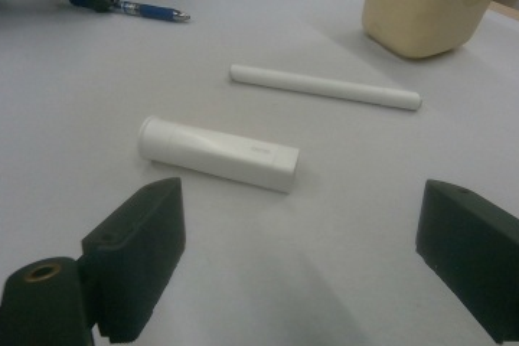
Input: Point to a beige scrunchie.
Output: no beige scrunchie in view
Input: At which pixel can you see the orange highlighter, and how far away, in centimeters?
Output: orange highlighter not visible
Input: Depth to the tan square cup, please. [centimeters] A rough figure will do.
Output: 25
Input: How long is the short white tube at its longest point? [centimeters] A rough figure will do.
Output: 9
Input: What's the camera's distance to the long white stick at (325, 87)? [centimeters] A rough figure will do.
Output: 24
